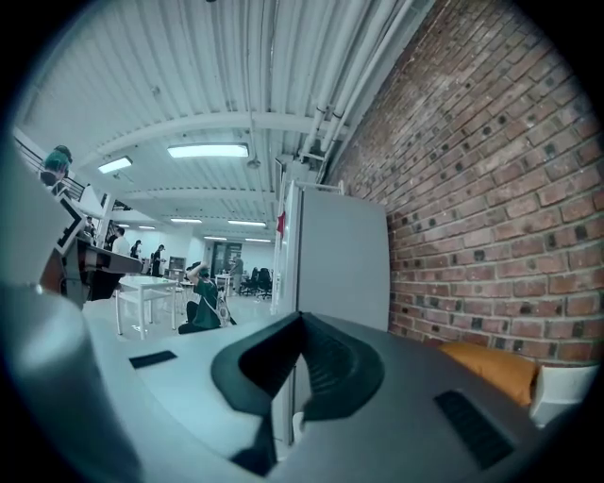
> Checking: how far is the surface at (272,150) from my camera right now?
~6.6 feet
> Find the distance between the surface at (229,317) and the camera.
~5.5 feet
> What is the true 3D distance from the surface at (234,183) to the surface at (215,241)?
~6.7 feet
